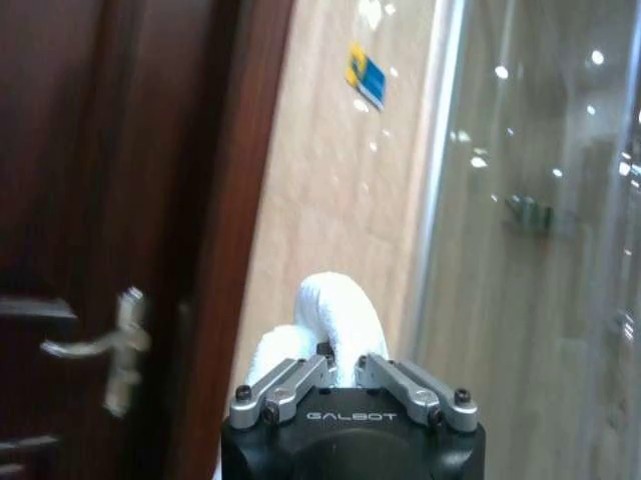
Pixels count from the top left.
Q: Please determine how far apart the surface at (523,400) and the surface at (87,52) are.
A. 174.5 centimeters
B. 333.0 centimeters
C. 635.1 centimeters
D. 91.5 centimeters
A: D
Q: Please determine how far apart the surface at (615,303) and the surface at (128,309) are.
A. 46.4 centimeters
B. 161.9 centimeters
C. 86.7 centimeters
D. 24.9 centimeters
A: C
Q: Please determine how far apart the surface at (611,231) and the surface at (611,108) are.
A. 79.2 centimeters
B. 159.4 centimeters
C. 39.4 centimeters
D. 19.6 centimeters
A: D
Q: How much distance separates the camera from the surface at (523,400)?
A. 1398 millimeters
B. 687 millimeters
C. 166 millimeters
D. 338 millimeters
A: B
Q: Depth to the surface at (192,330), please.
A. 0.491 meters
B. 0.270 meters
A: A
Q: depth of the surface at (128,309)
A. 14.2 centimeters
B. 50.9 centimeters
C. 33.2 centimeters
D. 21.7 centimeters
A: B
